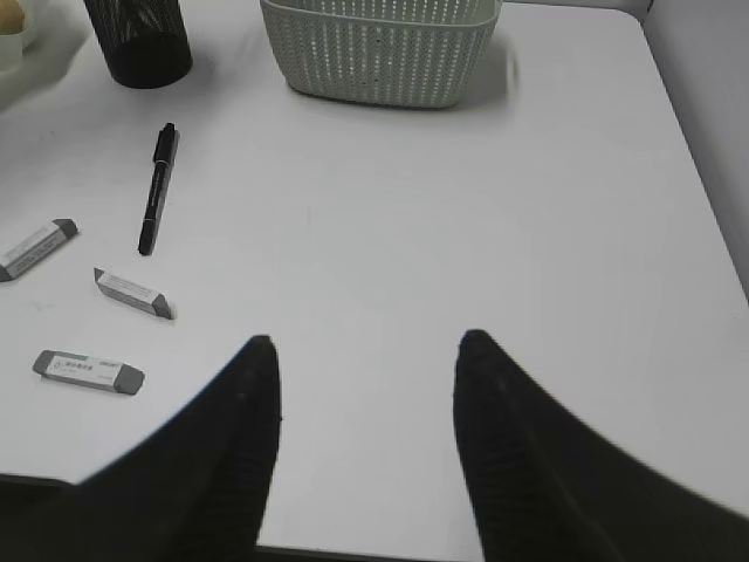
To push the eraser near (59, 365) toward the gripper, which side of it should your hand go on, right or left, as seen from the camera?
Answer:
left
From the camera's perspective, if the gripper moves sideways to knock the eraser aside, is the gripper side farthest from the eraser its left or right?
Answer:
right
